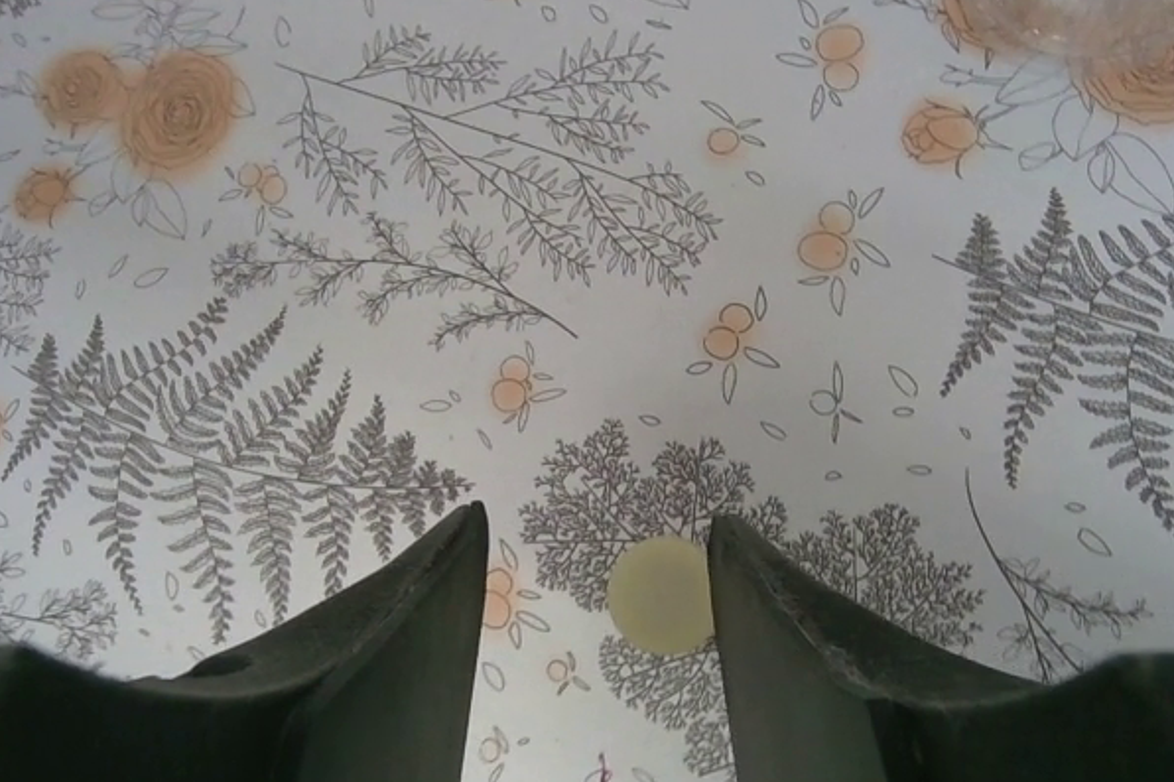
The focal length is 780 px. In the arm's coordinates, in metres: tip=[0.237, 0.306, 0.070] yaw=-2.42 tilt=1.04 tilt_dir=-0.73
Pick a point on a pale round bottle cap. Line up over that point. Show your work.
Pale round bottle cap: at (656, 587)
Spot straight below the gripper: (648, 535)
Offset right in the image ≈ 0.002 m
Offset up in the image ≈ -0.013 m
Image right, in the arm's axes = (cos(yaw), sin(yaw)) = (cos(-2.42), sin(-2.42)) = (-0.751, -0.661)
Image up, in the arm's axes = (-sin(yaw), cos(yaw)) = (0.661, -0.751)
Move = offset right × image right + offset up × image up = 0.002 × (-0.751, -0.661) + (-0.013) × (0.661, -0.751) = (-0.010, 0.008) m
Goal = tip + move = (0.237, 0.306) + (-0.010, 0.008) = (0.227, 0.314) m
Distance to move = √((-0.010)² + 0.008²) = 0.013 m
Already lined up (within 0.02 m)? 0.013 < 0.02, so yes
